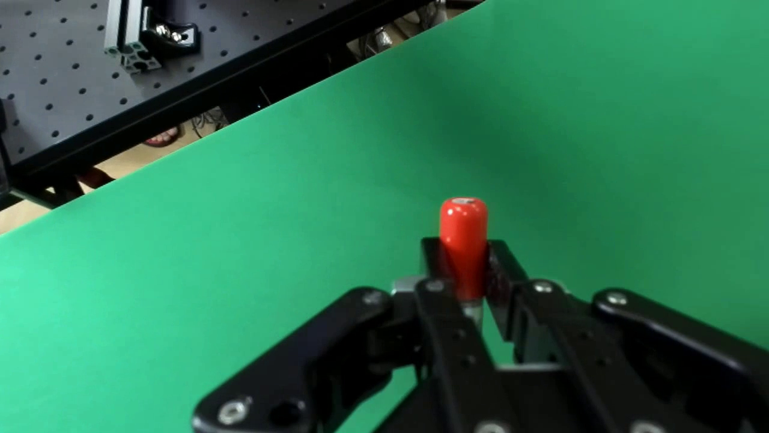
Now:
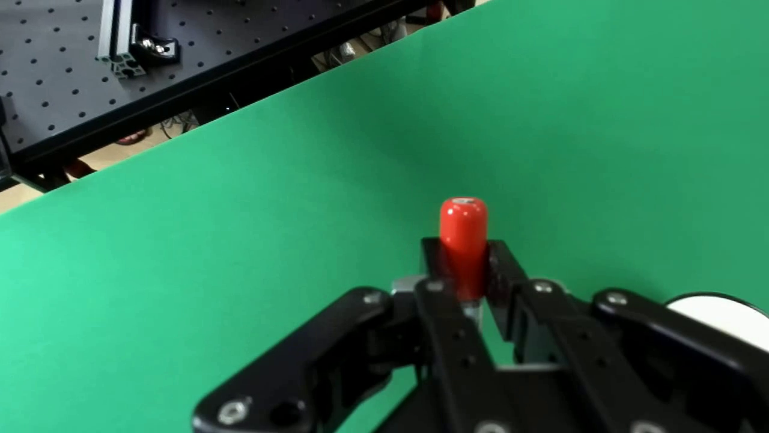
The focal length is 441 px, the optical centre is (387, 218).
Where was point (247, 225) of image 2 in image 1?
[281, 249]
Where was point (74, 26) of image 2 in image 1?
[83, 15]
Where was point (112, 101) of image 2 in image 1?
[123, 100]
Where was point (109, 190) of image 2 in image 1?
[119, 207]
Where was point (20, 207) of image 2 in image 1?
[21, 229]
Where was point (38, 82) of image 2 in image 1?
[42, 81]
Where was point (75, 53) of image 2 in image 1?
[83, 47]
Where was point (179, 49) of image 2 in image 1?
[199, 36]
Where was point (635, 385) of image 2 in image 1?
on the gripper
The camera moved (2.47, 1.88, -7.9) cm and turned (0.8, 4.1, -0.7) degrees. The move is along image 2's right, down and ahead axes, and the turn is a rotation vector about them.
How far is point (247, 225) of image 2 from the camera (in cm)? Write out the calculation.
Match in image 1: (281, 249)
Lens distortion: small
Corrected for the turn = (281, 249) rotated by (-0.8, -4.1, 0.7) degrees = (246, 254)
Disparity in y = 254 - 225 = 29 px
Pixels from centre = 254 - 218 = 36 px
Depth = (focal length * move down - pixels from centre * move ahead) / disparity = (441 * 1.88 - 36 * (-7.9)) / 29 = (829.08 - (-284.4)) / 29 = 1113.48 / 29 = 38.4 cm
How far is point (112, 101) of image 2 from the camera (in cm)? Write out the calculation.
Match in image 1: (123, 100)
Lens distortion: small
Corrected for the turn = (123, 100) rotated by (-0.8, -4.1, 0.7) degrees = (81, 98)
Disparity in x = 81 - 112 = -31 px
Pixels from centre = 81 - 387 = -306 px
Depth = (focal length * move right - pixels from centre * move ahead) / disparity = (441 * 2.47 - (-306) * (-7.9)) / (-31) = (1089.27 - 2417.4) / (-31) = -1328.13 / (-31) = 42.8 cm
